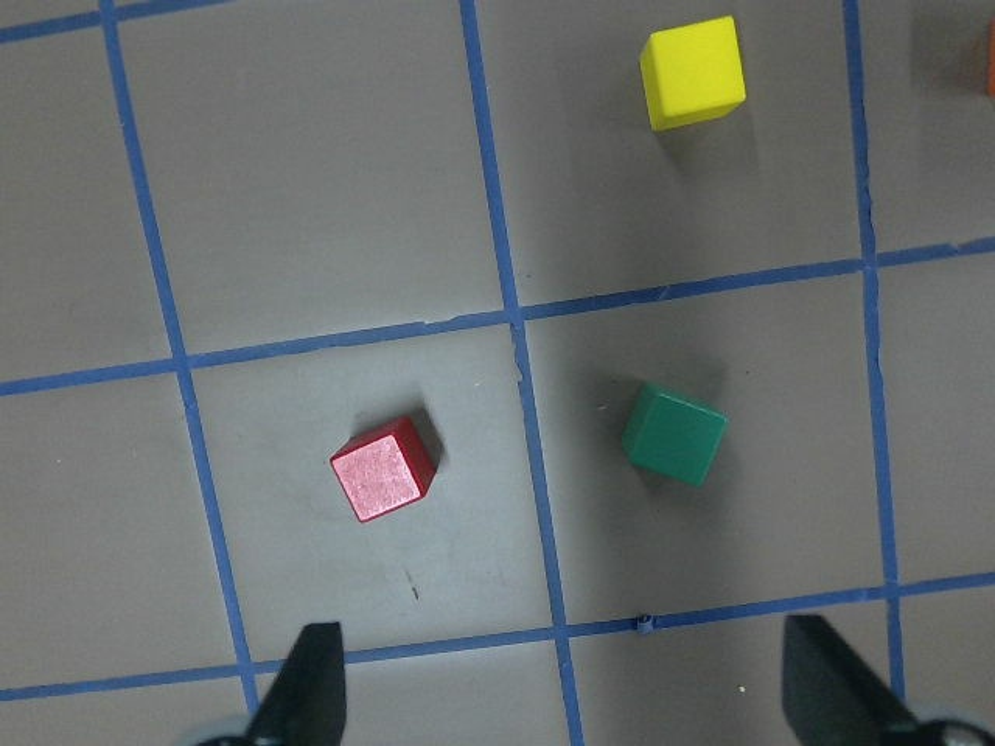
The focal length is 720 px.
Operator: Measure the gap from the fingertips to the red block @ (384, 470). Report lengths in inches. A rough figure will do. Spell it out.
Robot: Thirteen inches
